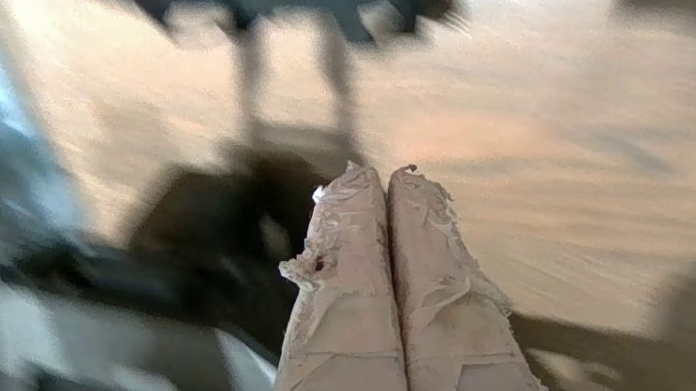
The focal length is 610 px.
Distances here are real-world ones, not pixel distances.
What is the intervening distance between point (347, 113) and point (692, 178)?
30.8 centimetres

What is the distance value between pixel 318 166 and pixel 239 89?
0.111m

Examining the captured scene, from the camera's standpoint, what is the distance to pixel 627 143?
1.697 ft

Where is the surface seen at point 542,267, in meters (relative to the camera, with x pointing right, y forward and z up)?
(0.195, 0.606, -0.073)

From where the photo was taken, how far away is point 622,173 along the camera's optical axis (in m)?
0.531

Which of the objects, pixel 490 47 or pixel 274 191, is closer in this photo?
pixel 490 47

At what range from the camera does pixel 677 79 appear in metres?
0.480

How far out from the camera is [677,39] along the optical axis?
18.37 inches

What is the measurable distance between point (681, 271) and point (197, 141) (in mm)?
505

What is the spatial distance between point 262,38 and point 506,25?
0.224 metres

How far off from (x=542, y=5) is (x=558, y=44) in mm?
34

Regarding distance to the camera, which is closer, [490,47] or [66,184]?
[490,47]

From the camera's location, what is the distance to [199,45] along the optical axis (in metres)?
0.601

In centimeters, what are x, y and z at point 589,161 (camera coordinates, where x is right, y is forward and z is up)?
(21.2, 53.6, 2.9)

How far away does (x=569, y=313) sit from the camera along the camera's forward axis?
2.052ft

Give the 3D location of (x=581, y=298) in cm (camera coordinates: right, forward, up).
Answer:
(23.6, 61.2, -10.6)

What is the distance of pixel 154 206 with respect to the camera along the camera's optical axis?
0.730 meters

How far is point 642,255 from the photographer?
0.565 metres

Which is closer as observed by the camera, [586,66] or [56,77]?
[586,66]

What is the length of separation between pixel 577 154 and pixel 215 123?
14.24 inches

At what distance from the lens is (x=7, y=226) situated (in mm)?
784
